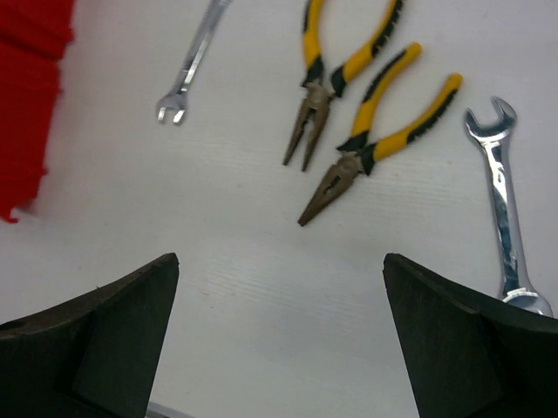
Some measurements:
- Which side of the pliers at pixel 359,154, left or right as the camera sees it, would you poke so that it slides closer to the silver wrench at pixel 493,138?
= left
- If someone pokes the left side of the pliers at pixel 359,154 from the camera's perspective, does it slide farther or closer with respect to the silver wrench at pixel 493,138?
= closer
